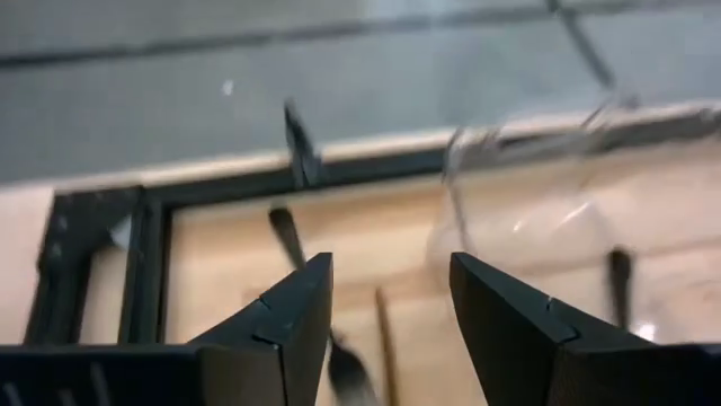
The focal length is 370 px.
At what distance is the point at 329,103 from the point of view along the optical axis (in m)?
1.344

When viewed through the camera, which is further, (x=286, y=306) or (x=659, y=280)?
(x=659, y=280)

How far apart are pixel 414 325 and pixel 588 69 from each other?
5.428ft

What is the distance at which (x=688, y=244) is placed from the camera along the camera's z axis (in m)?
0.281

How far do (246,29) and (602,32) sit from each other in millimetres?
1543

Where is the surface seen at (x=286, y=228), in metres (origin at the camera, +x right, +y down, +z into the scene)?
(-0.058, 0.017, 0.276)

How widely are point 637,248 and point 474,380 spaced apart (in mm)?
166

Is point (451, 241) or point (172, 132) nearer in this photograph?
point (451, 241)

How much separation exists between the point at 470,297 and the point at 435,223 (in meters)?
0.194

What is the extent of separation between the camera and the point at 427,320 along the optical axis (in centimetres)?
24.9

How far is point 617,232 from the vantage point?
283mm

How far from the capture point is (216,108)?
4.263 feet

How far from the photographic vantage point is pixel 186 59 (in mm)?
1402

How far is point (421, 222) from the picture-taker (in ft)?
0.925

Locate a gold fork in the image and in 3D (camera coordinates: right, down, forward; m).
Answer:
(385, 337), at (0.015, 0.088, 0.243)

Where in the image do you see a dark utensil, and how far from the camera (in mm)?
(287, 230), 276 mm

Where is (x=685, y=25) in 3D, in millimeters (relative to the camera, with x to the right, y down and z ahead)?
(1453, -812, 1629)

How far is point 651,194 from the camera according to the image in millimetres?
300

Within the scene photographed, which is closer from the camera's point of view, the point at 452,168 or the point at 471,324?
the point at 471,324
